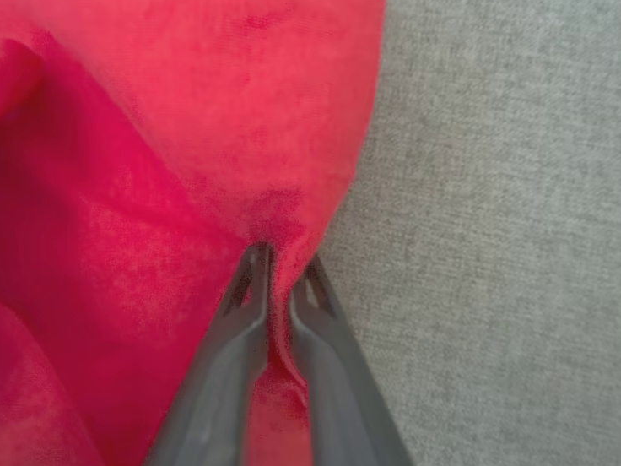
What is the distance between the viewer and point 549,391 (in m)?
0.098

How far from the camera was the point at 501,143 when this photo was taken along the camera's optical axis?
10.0cm

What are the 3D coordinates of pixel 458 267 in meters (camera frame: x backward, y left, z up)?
(-0.100, -0.035, -0.008)

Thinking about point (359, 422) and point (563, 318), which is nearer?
point (359, 422)

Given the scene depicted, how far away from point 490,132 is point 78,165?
10.5cm

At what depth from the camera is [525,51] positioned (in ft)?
0.327

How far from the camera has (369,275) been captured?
0.337ft

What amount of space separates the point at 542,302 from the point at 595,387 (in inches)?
0.87

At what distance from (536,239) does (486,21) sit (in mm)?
55

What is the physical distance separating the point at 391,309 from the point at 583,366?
0.145ft

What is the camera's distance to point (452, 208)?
0.330 ft

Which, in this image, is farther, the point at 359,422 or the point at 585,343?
the point at 585,343

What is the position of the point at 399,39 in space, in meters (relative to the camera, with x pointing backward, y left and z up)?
(-0.104, -0.023, 0.049)

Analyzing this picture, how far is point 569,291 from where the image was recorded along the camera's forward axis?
0.097 meters

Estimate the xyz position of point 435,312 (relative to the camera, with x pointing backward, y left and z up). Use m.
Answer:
(-0.101, -0.030, -0.019)

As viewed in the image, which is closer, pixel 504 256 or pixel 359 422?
pixel 359 422

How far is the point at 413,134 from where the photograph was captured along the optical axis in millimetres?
102

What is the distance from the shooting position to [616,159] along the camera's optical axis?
9.6cm

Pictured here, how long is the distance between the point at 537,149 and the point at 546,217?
0.053ft

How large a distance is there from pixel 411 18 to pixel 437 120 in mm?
28

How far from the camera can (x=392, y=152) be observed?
0.103m
